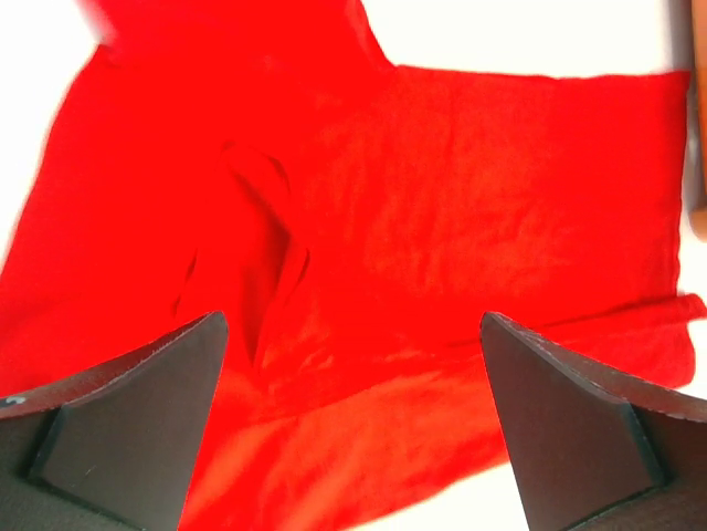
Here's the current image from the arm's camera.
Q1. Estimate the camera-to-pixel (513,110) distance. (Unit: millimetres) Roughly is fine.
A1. 343

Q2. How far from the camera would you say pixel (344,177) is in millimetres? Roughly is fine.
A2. 281

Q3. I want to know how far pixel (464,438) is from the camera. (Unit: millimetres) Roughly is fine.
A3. 339

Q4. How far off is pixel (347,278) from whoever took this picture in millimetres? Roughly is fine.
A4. 288

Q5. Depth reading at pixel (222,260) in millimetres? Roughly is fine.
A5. 249

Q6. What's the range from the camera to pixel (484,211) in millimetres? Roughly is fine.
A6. 337

